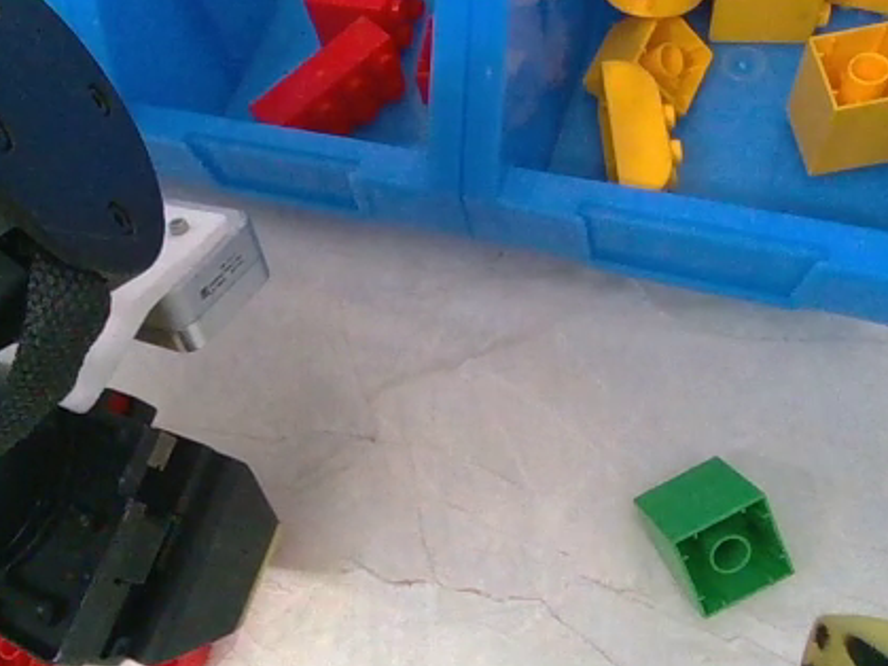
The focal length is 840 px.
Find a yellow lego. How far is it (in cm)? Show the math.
Pixel: (865, 90)
Edge pixels: (850, 31), (875, 164)
Size in the image = √((875 − 850)² + (164 − 31)²) = 135 px
Actual size ≈ 4.7 cm
Depth = focal length × actual size ÷ size in the image = 840 × 4.7 ÷ 135 = 29.2 cm
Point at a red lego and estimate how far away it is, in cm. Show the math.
Pixel: (348, 79)
Edge pixels: (309, 60), (361, 124)
Size in the image = √((361 − 309)² + (124 − 60)²) = 82 px
Actual size ≈ 3.4 cm
Depth = focal length × actual size ÷ size in the image = 840 × 3.4 ÷ 82 = 34.8 cm
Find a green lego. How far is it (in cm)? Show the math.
Pixel: (711, 524)
Edge pixels: (685, 474), (748, 594)
Size in the image = √((748 − 685)² + (594 − 474)²) = 136 px
Actual size ≈ 4.0 cm
Depth = focal length × actual size ÷ size in the image = 840 × 4.0 ÷ 136 = 24.7 cm
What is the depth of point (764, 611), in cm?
26.1
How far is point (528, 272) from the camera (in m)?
0.325
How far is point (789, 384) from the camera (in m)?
0.286
